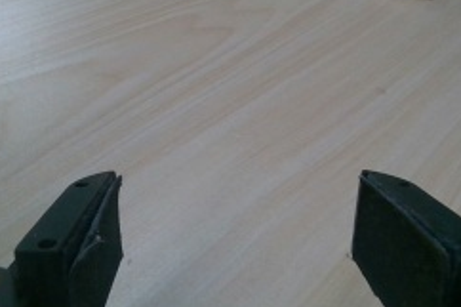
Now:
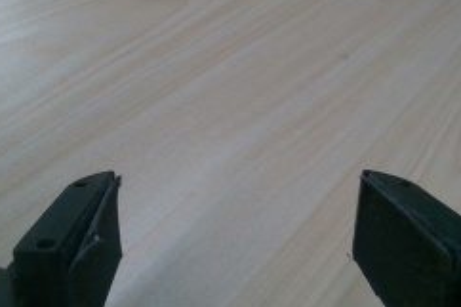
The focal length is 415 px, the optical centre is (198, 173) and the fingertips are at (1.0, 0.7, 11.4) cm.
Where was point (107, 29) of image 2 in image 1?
[159, 56]
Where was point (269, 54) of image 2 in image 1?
[311, 86]
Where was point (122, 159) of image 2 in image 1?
[174, 183]
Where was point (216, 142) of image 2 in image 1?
[263, 169]
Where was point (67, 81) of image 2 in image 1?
[124, 105]
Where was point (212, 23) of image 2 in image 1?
[256, 54]
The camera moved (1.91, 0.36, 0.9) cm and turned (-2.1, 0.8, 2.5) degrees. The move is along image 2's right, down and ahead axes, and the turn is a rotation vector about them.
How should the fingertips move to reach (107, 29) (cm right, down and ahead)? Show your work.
In image 1: (159, 56)
Lens distortion: small
Without the rotation = (159, 56) rotated by (2.1, -0.8, -2.5) degrees = (147, 41)
Parallax in x = 147 - 107 = 40 px
Pixels from centre = 147 - 198 = -51 px
Depth = (focal length * move right - pixels from centre * move ahead) / parallax = (415 * 1.91 - (-51) * 0.9) / 40 = (792.65 - (-45.9)) / 40 = 838.55 / 40 = 21.0 cm
Right of the camera = (x - centre x) * depth / focal length = (107 - 198) * 21.0 / 415 = -4.6 cm
Down from the camera = (y - centre y) * depth / focal length = (29 - 173) * 21.0 / 415 = -7.3 cm
From the fingertips = (right, down, depth) - fingertips = (-4.6, -7.3, 21.0) - (1.0, 0.7, 11.4) = (-5.6, -8.0, 9.6) cm
Between the fingers? no
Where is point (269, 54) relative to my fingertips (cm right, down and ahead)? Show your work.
In image 1: (311, 86)
Lens distortion: small
Without the rotation = (311, 86) rotated by (2.1, -0.8, -2.5) degrees = (301, 66)
Parallax in x = 301 - 269 = 32 px
Pixels from centre = 301 - 198 = 103 px
Depth = (focal length * move right - pixels from centre * move ahead) / parallax = (415 * 1.91 - 103 * 0.9) / 32 = (792.65 - 92.7) / 32 = 699.95 / 32 = 21.9 cm
Right of the camera = (x - centre x) * depth / focal length = (269 - 198) * 21.9 / 415 = 3.7 cm
Down from the camera = (y - centre y) * depth / focal length = (54 - 173) * 21.9 / 415 = -6.3 cm
From the fingertips = (right, down, depth) - fingertips = (3.7, -6.3, 21.9) - (1.0, 0.7, 11.4) = (2.7, -7.0, 10.5) cm
Between the fingers? no
